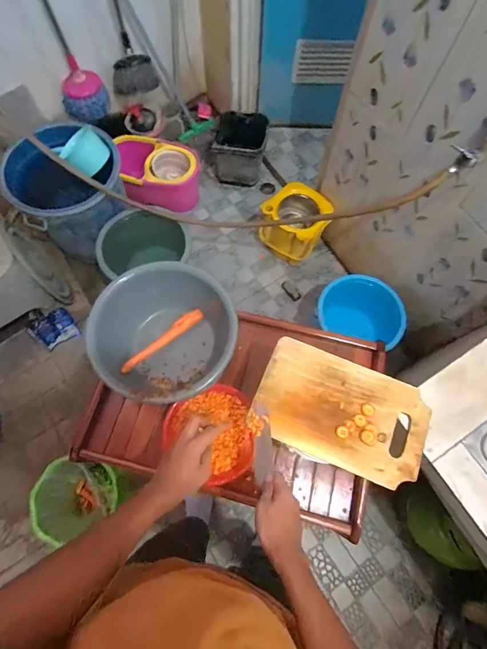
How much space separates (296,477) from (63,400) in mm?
1191

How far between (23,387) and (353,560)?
145.2cm

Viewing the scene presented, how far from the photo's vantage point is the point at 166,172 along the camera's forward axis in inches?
65.53

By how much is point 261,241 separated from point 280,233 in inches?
5.89

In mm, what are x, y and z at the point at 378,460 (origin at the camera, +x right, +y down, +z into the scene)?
(229, 230, 596)

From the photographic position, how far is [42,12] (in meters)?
1.309

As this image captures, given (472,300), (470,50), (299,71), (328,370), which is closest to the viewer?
(328,370)

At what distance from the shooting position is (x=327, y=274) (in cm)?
159.5

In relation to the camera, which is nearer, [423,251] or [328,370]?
[328,370]

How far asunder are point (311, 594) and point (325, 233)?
1381 mm

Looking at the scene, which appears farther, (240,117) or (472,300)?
(240,117)

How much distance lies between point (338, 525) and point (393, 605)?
0.781 metres

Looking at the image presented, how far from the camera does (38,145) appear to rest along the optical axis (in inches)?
50.78

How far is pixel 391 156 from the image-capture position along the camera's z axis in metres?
1.067

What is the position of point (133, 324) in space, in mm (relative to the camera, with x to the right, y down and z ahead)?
(-259, 1, 825)

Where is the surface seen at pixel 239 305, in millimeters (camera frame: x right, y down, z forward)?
(-16, -82, 1544)

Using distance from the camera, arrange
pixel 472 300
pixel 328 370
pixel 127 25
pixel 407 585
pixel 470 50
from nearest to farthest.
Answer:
pixel 328 370 < pixel 470 50 < pixel 472 300 < pixel 407 585 < pixel 127 25

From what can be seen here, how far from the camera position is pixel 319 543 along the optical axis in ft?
4.102

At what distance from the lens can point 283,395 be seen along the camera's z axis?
634 millimetres

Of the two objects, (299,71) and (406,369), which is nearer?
(406,369)

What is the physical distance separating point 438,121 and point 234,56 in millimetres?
1095

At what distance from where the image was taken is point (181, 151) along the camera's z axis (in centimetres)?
161.5

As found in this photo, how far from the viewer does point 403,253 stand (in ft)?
3.995
